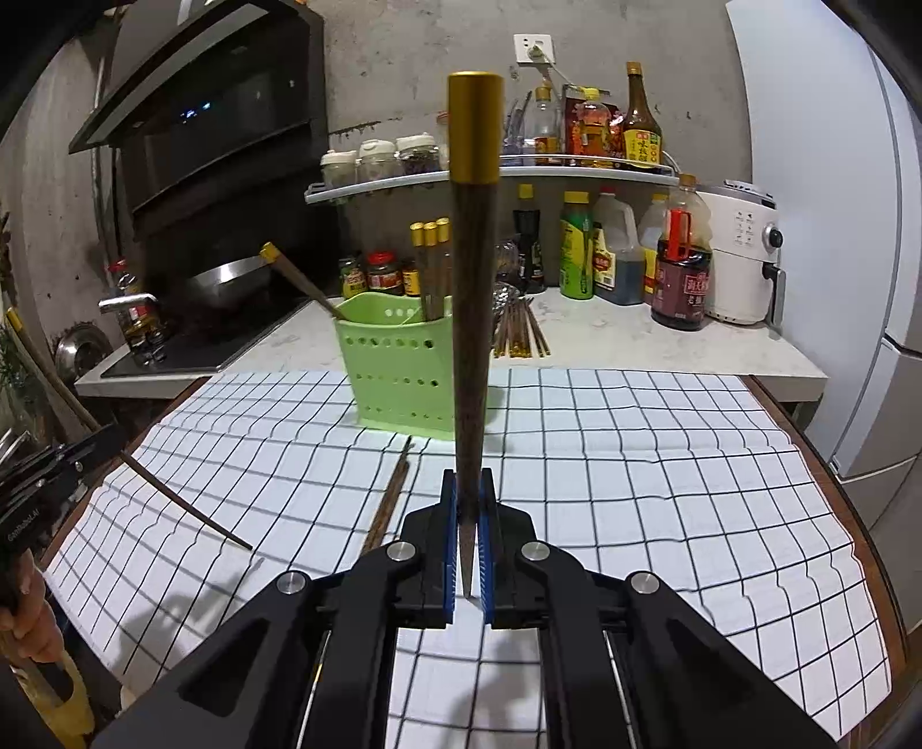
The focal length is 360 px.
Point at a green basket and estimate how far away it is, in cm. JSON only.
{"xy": [398, 357], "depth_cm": 33.2}
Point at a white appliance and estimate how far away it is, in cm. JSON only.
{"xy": [744, 287], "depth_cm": 53.5}
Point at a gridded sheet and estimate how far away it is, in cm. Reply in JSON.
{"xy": [673, 477], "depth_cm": 28.7}
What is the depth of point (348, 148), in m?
0.69
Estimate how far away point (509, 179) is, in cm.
68.1
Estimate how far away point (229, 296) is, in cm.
65.6
